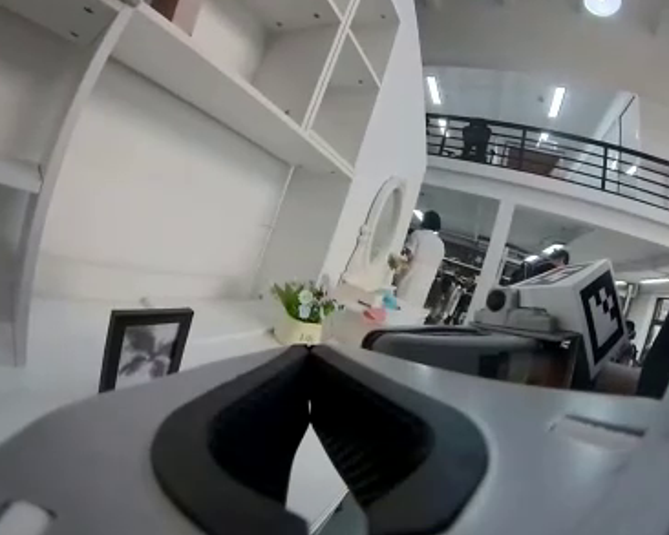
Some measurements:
depth reading for the surface at <488, 278> (meters): 4.06
the surface at <538, 178> to the surface at <375, 156> straight line (meters): 3.58
depth to the surface at <538, 178> (meters): 3.62
the surface at <211, 245> z-depth (meters): 0.77
the surface at <375, 156> range from camera (meters): 1.61
